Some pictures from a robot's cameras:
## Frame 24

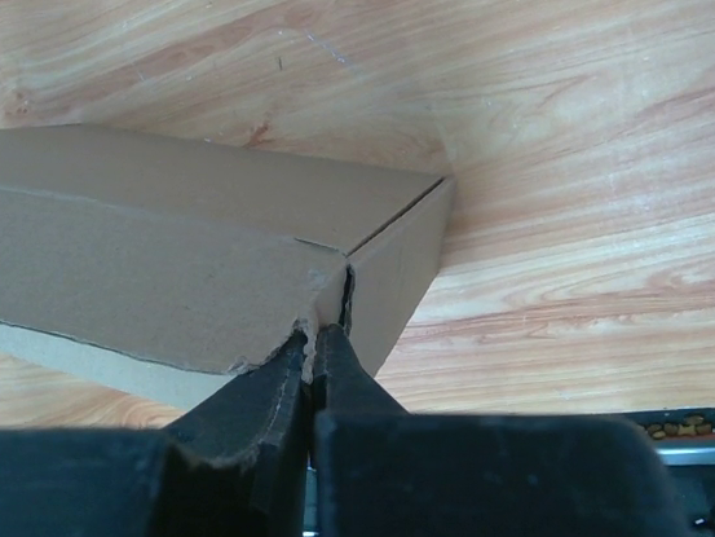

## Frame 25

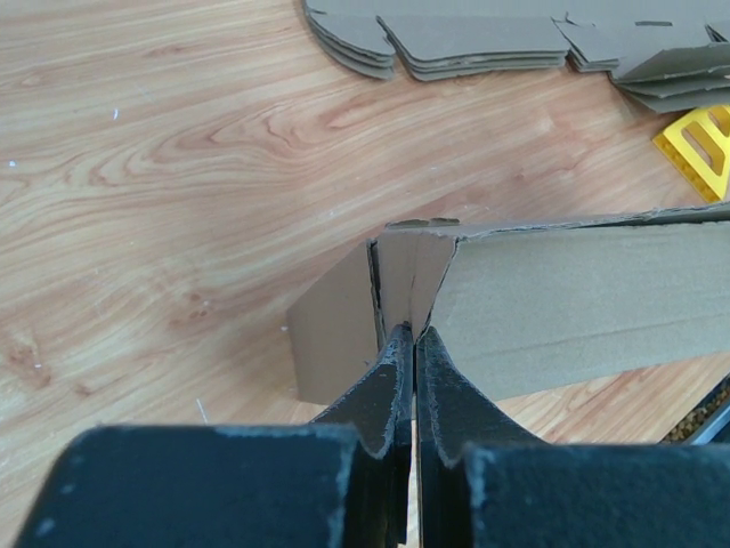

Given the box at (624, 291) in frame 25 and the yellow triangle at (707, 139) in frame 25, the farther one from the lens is the yellow triangle.
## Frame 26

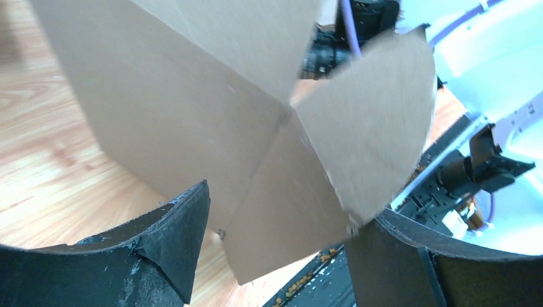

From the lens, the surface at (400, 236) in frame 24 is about 20.2 centimetres away.
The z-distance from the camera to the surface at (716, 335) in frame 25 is 20.1 centimetres.
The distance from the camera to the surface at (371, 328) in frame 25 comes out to 18.6 centimetres.
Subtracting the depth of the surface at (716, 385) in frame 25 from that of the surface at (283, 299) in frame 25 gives -10.5 centimetres.
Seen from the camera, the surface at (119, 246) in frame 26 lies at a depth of 6.5 centimetres.
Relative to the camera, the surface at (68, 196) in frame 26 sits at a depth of 31.1 centimetres.
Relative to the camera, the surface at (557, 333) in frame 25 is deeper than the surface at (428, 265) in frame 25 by 3.7 centimetres.
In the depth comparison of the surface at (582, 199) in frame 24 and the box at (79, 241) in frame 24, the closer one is the box at (79, 241) in frame 24.
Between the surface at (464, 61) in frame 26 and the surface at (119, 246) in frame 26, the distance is 37.7 centimetres.
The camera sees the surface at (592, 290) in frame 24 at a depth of 30.9 centimetres.
